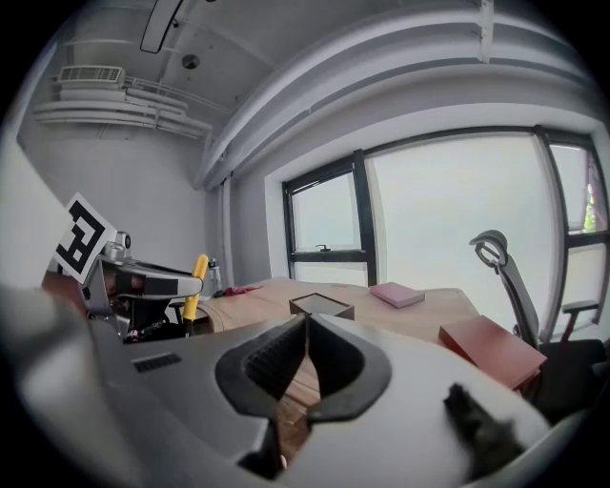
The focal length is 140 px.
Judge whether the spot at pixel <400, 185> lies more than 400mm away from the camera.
Yes.
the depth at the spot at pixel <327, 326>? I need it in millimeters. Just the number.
83
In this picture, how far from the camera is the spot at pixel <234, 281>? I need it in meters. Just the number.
1.830
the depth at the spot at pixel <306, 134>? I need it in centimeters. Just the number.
109.2
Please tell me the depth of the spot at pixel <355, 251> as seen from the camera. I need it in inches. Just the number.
47.3
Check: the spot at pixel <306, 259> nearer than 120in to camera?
Yes.
